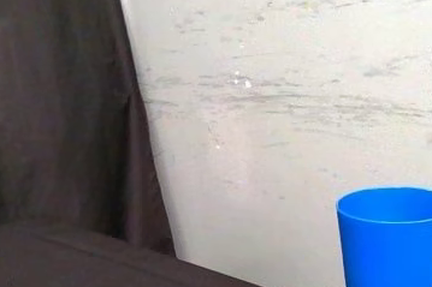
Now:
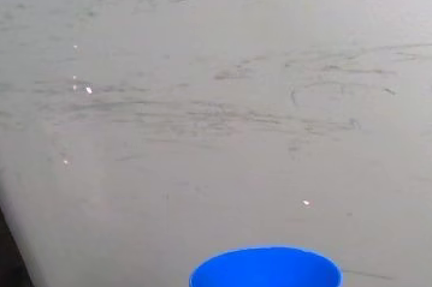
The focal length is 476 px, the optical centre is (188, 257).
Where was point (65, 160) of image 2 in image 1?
[218, 145]
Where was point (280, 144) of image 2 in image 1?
[420, 136]
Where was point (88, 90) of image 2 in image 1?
[247, 84]
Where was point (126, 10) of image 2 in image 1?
[291, 15]
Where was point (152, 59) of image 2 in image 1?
[308, 57]
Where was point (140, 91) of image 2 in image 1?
[293, 86]
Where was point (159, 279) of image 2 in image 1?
[288, 258]
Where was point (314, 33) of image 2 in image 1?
out of view
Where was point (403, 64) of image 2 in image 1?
out of view
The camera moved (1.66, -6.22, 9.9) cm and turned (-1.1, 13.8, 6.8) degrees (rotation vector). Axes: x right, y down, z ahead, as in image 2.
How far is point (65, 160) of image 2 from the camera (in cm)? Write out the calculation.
Match in image 1: (218, 145)
Lens distortion: small
Without the rotation = (218, 145) rotated by (1.1, -13.8, -6.8) degrees = (88, 137)
Shift in x = 88 - 65 = 23 px
Pixels from centre = 88 - 188 = -100 px
Depth = (focal length · move right - pixels from centre · move ahead) / shift = (476 · 1.66 - (-100) · 9.9) / 23 = (790.16 - (-990)) / 23 = 1780.16 / 23 = 77.4 cm
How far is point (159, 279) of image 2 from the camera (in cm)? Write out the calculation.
Match in image 1: (288, 258)
Lens distortion: small
Without the rotation = (288, 258) rotated by (1.1, -13.8, -6.8) degrees = (171, 244)
Shift in y = 244 - 279 = -35 px
Pixels from centre = 244 - 257 = -13 px
Depth = (focal length · move down - pixels from centre · move ahead) / shift = (476 · (-6.22) - (-13) · 9.9) / (-35) = (-2960.72 - (-128.7)) / (-35) = -2832.02 / (-35) = 80.9 cm
